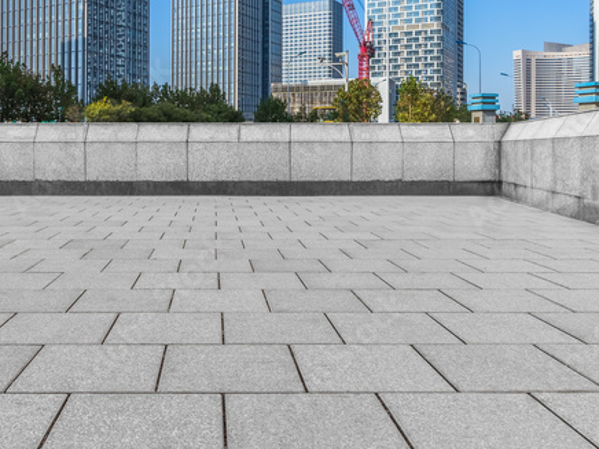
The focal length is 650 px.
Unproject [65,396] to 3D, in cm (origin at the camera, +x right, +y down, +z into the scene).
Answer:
(-120, 86, 333)

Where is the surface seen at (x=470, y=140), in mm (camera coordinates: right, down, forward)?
(3807, -1978, 15264)

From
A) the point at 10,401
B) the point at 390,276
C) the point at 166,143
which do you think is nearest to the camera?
the point at 10,401

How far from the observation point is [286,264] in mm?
6980

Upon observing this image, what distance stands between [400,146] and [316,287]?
969 cm

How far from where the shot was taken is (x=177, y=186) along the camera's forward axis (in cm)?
1461

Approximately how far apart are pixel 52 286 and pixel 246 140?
9.49m

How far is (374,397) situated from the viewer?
353 cm

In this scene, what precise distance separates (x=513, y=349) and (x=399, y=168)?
10990 millimetres

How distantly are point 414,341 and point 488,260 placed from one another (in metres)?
3.31

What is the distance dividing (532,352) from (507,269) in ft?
9.01

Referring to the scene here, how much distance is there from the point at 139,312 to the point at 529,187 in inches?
413

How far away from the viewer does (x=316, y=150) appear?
15.0m

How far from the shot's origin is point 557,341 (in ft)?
15.1

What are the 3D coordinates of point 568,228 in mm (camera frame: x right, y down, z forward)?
(3866, -15, 10220)

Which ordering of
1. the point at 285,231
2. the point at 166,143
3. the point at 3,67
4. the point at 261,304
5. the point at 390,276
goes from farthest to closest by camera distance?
the point at 3,67, the point at 166,143, the point at 285,231, the point at 390,276, the point at 261,304

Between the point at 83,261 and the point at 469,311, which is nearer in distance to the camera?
the point at 469,311

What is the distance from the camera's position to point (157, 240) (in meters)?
8.28

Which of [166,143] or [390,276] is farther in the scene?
[166,143]

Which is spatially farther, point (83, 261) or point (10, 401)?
point (83, 261)

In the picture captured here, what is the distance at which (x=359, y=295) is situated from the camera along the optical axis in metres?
5.70

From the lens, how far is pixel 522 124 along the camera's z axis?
14.6 metres

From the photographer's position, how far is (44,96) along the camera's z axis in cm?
6614
